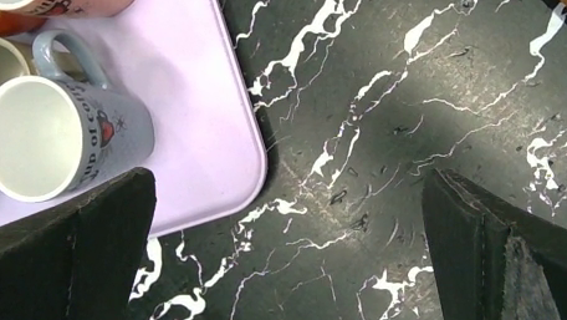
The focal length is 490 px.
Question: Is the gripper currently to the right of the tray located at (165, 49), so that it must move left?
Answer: Yep.

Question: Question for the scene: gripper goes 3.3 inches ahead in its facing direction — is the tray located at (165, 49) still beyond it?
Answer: Yep.

